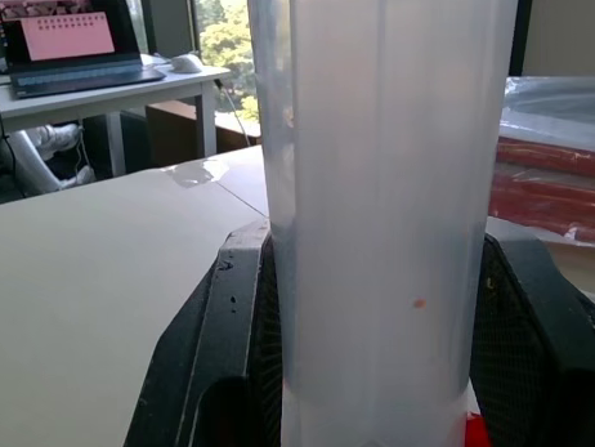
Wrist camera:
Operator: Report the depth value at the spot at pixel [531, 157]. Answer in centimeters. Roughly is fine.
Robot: about 37 cm
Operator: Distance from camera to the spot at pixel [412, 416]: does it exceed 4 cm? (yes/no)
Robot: yes
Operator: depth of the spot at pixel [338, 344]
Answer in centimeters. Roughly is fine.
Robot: about 8 cm
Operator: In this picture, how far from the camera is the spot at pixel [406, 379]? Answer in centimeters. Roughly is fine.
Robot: about 8 cm
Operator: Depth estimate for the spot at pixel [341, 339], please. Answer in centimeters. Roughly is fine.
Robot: about 8 cm
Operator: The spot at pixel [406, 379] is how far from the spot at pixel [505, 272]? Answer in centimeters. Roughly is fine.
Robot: about 2 cm
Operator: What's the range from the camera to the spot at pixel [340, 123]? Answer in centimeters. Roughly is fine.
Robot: about 7 cm
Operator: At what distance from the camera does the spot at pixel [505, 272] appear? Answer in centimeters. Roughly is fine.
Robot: about 7 cm
